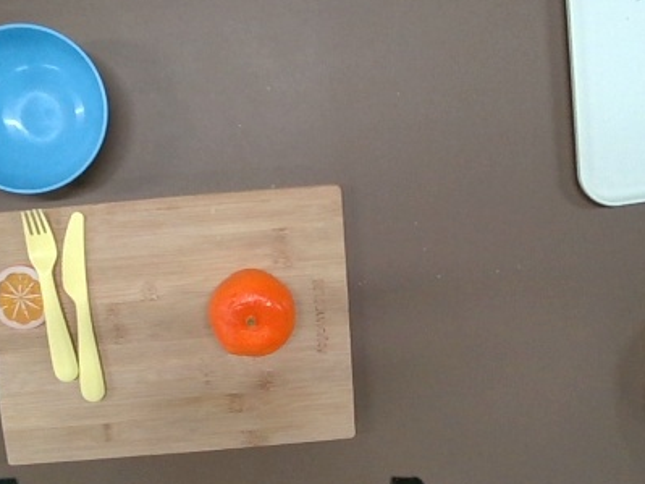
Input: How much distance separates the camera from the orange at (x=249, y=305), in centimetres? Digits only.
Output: 51.0
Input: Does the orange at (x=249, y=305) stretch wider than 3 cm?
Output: yes
